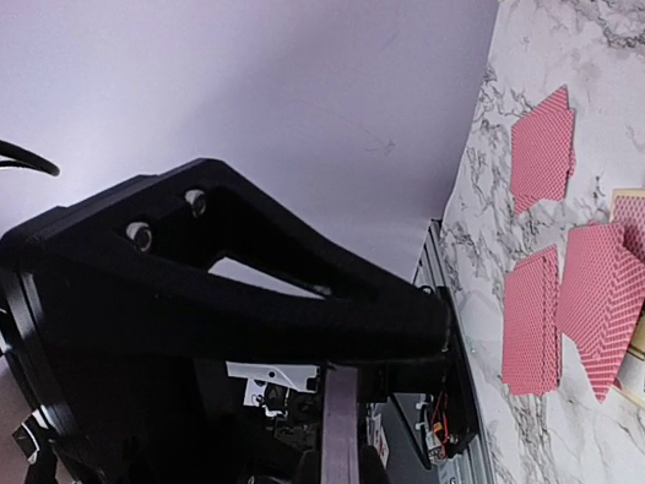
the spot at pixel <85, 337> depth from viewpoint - 3 in
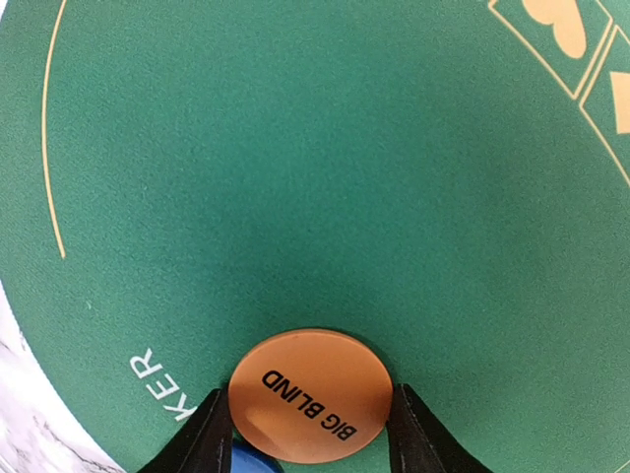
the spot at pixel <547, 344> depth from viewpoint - 4 in
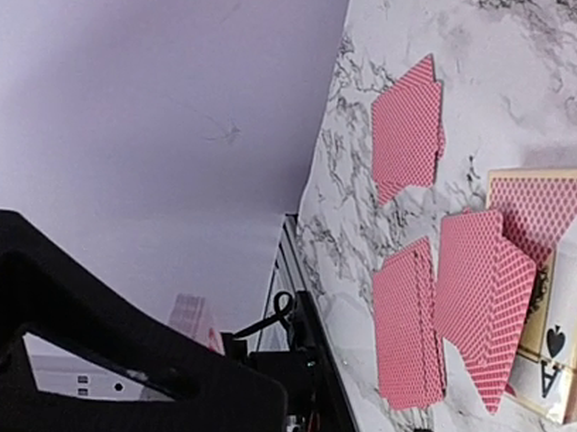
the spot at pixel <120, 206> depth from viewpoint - 22 in
